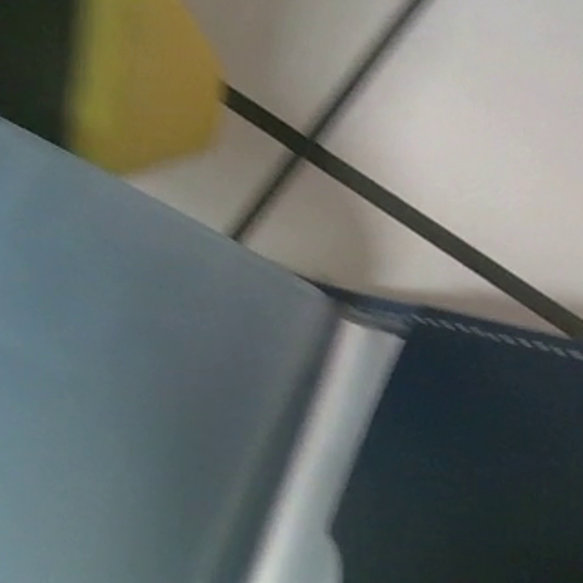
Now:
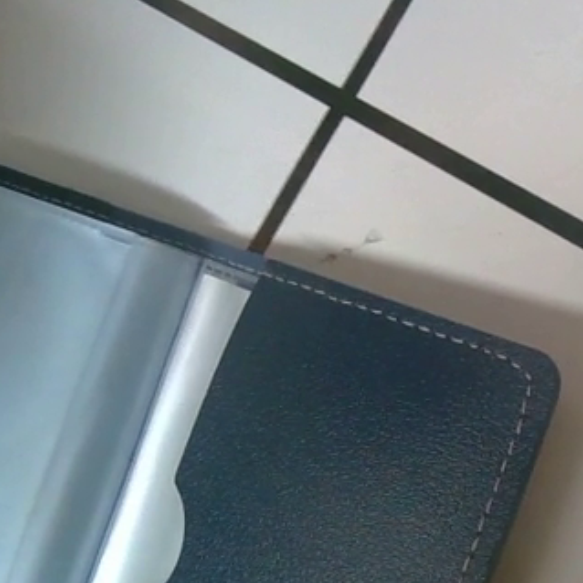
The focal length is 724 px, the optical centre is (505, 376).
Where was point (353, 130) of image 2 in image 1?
[314, 175]
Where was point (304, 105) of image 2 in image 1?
[265, 145]
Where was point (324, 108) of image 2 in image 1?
[286, 151]
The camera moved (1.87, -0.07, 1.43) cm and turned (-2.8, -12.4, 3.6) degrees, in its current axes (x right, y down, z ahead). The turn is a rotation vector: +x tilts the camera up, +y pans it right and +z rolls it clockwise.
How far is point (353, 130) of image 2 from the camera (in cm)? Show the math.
In image 1: (314, 175)
Lens distortion: small
With the camera's turn undone = (314, 175) rotated by (2.8, 12.4, -3.6) degrees = (460, 151)
Parallax in x = 460 - 353 = 107 px
Pixels from centre = 460 - 505 = -45 px
Depth = (focal length · move right - pixels from centre · move ahead) / parallax = (724 · 1.87 - (-45) · 1.43) / 107 = (1353.88 - (-64.35)) / 107 = 1418.23 / 107 = 13.3 cm
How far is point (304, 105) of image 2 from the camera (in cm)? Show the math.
In image 1: (265, 145)
Lens distortion: small
With the camera's turn undone = (265, 145) rotated by (2.8, 12.4, -3.6) degrees = (413, 128)
Parallax in x = 413 - 304 = 109 px
Pixels from centre = 413 - 505 = -92 px
Depth = (focal length · move right - pixels from centre · move ahead) / parallax = (724 · 1.87 - (-92) · 1.43) / 109 = (1353.88 - (-131.56)) / 109 = 1485.44 / 109 = 13.6 cm
